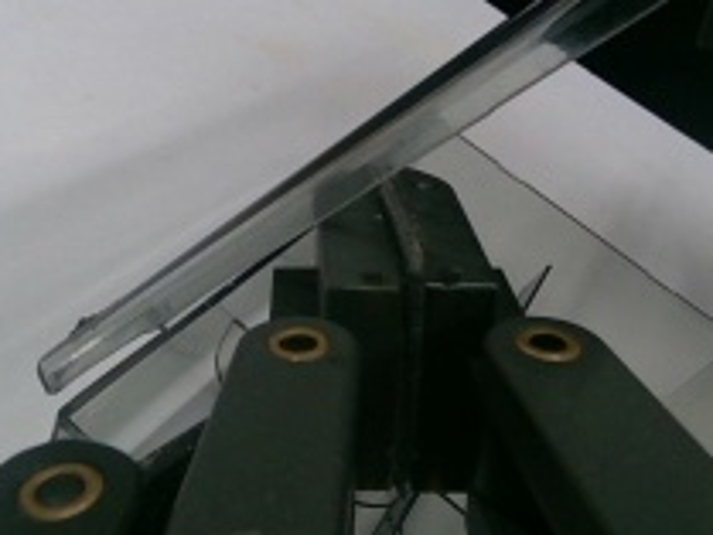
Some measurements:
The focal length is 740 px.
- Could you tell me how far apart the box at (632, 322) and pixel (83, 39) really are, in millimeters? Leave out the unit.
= 232
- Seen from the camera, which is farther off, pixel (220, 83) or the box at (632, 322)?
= pixel (220, 83)
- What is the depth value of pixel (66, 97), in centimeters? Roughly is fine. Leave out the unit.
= 25
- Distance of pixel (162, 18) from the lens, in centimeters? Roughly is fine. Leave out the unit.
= 32
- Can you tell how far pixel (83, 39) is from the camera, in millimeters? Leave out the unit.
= 282
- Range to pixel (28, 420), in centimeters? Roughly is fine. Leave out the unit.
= 17
